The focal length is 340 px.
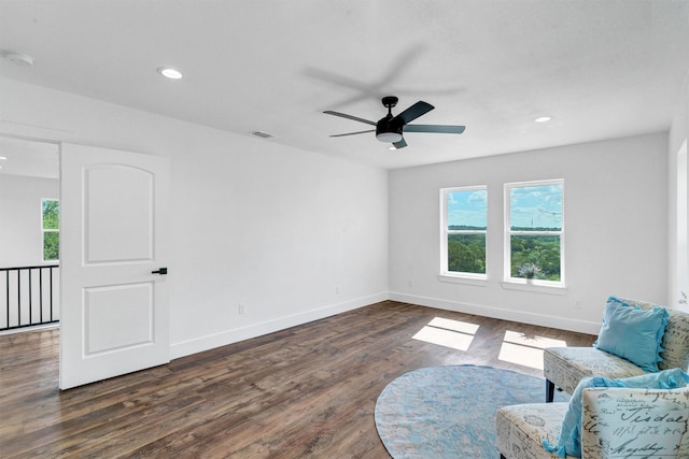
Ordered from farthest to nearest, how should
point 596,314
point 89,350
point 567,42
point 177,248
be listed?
point 596,314
point 177,248
point 89,350
point 567,42

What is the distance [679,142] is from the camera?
298 centimetres

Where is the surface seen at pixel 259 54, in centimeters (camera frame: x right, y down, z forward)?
(-59, -122, 233)

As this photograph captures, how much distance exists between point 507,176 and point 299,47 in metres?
4.22

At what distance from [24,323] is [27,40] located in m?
7.99

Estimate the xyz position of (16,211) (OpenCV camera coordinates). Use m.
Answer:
(-7.06, -0.39, 7.24)

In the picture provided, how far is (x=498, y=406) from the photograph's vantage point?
270 centimetres

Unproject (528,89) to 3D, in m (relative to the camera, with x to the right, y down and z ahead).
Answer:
(1.57, -1.20, 2.88)

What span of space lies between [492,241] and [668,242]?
2.07 meters

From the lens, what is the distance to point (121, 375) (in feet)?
10.7

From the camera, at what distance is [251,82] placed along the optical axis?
2787 mm

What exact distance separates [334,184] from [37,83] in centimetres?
375

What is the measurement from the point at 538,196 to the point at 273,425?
15.7ft

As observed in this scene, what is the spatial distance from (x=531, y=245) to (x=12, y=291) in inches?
415

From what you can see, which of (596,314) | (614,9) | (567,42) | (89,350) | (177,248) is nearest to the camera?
(614,9)

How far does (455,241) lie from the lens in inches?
238

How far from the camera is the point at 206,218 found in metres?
4.00

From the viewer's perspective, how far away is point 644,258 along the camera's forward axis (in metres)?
4.26

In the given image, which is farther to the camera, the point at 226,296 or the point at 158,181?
the point at 226,296

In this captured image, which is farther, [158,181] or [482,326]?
[482,326]

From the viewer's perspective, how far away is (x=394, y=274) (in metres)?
6.73

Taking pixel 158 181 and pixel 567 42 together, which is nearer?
pixel 567 42

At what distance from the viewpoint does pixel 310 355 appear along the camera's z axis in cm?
385
